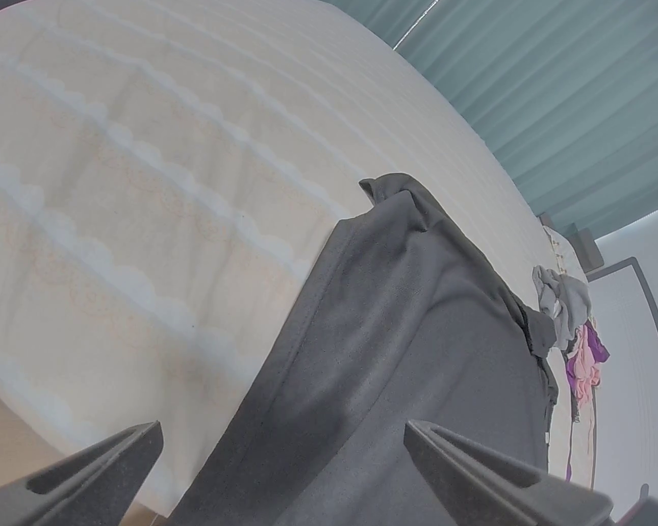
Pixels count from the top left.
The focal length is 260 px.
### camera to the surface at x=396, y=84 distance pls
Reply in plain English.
Along the camera's viewing axis, the surface at x=396, y=84 is 61 cm out.

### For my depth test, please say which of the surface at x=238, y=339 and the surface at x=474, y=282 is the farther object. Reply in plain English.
Between the surface at x=238, y=339 and the surface at x=474, y=282, the object deeper in the scene is the surface at x=474, y=282.

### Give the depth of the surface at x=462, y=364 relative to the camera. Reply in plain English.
From the viewpoint of this photo, the surface at x=462, y=364 is 25 cm away.

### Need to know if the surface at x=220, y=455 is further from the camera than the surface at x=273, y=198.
no

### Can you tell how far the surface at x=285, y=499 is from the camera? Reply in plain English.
The surface at x=285, y=499 sits 11 cm from the camera.

